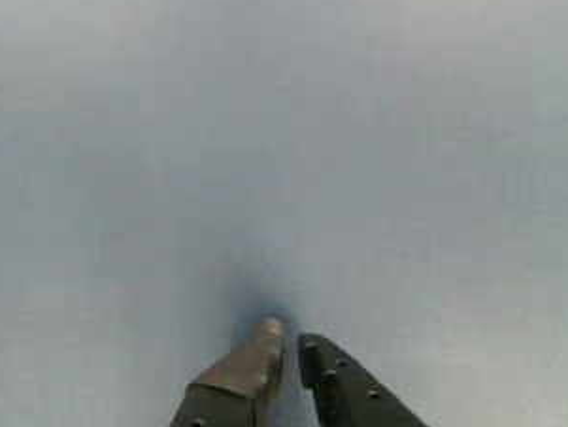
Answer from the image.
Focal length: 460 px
- Give me the range from the camera to point 240,239. (Unit: inches) A rough figure will do.
- Roughly 5 in
- Please tell me the depth of point 389,273 as seen from the camera. (Unit: inches) A rough figure will do.
- Roughly 6 in
- Estimate the camera's range to point 565,152. (Unit: inches) A rough figure will do.
- Roughly 6 in
- How far off is point 308,295 from whoever took this picture? (Unit: inches) A rough figure will do.
- Roughly 5 in
